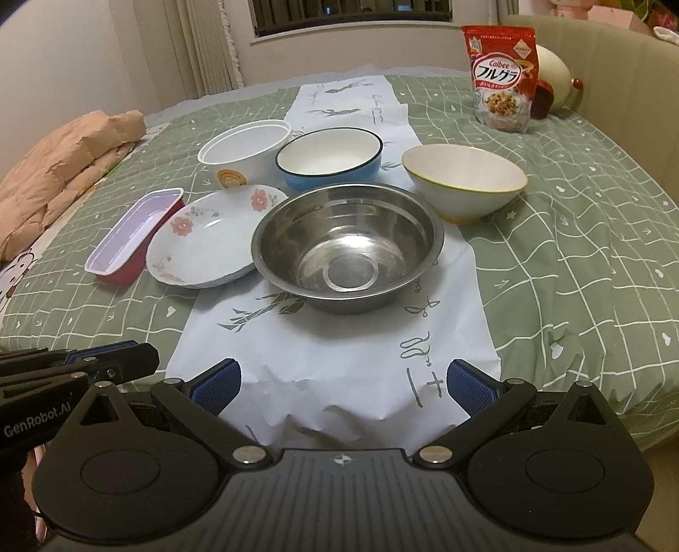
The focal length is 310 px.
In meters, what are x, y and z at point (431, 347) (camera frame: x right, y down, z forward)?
(0.068, 0.047, 0.231)

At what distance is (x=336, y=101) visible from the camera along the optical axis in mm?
771

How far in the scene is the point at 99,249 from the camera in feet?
1.209

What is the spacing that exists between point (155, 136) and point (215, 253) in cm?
90.4

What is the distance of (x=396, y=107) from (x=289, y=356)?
23.46 inches

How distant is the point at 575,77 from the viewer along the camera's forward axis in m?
0.564

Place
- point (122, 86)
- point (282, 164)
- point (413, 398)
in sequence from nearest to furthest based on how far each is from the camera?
point (413, 398)
point (282, 164)
point (122, 86)

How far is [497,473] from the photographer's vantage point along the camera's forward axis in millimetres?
47

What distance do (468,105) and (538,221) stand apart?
55.1cm

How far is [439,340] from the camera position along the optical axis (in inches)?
9.33

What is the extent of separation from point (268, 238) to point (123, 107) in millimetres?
1831

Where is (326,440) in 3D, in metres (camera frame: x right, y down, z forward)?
(-0.012, 0.118, 0.223)

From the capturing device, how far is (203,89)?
1.909 m

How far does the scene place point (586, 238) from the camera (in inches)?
11.62

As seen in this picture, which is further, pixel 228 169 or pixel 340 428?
pixel 228 169

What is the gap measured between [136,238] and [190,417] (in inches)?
18.34

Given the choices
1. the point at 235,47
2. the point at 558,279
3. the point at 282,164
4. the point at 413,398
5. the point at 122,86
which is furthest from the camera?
the point at 235,47

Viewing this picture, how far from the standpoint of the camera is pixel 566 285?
0.853ft

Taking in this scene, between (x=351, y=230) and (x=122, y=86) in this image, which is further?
(x=122, y=86)

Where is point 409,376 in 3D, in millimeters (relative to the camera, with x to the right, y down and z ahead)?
(50, 66, 223)

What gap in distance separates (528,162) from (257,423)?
0.499 m

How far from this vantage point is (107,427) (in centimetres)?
5.3

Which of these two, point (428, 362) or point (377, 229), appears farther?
point (377, 229)
